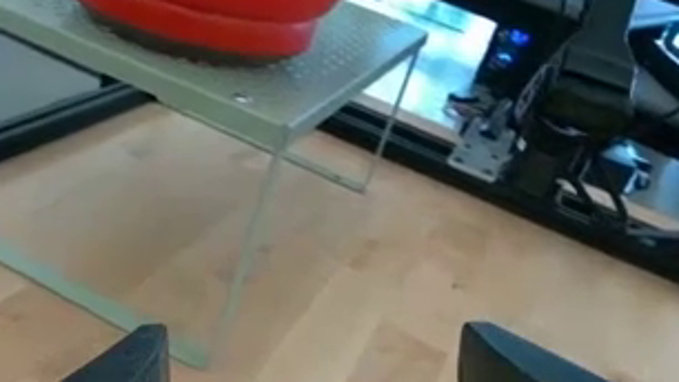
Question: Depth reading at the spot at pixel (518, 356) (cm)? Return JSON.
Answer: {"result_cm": 9.4}

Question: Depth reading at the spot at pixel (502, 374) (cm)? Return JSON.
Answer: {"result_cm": 9.4}

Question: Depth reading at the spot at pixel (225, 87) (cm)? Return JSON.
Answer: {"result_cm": 35.0}

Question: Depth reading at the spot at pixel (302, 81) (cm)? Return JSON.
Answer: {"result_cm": 39.7}

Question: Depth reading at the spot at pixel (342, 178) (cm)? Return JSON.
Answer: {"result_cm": 67.7}

